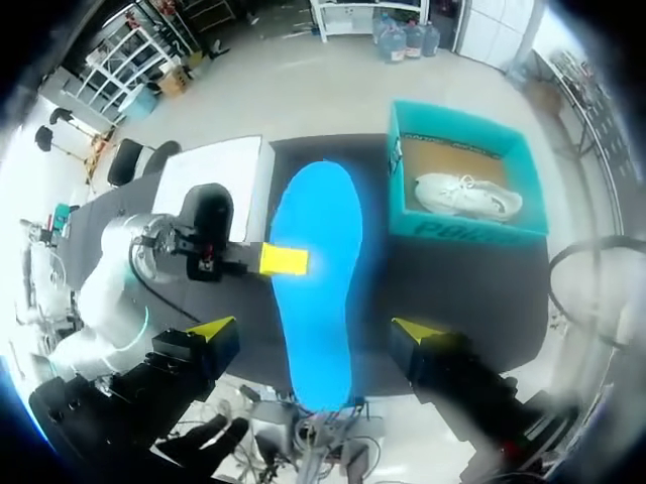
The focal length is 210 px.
How far is the surface at (434, 249) from the surface at (401, 159)? (in cm) Digits only.
Answer:
24.1
How far is the surface at (309, 83) from the surface at (301, 159)? (in cm) Digits only.
Answer:
160.5
How far is the surface at (176, 223) from the surface at (475, 298)? (in cm) Digits only.
Answer:
62.5
Tell me the distance from the viewpoint to the surface at (301, 159). (in cm) Digits only.
Answer:
56.4
Give the depth of the surface at (401, 159) relative to the camera. (in cm) Digits only.
Answer:
35.2
Distance from camera to the surface at (176, 223): does it exceed 41 centimeters?
Answer:
Nope
How far away from the viewer does the surface at (429, 249) sit? (in cm) Digits only.
Answer:
46.5
Say the depth of the surface at (475, 298). (in cm) Digits only.
Answer:
42.0
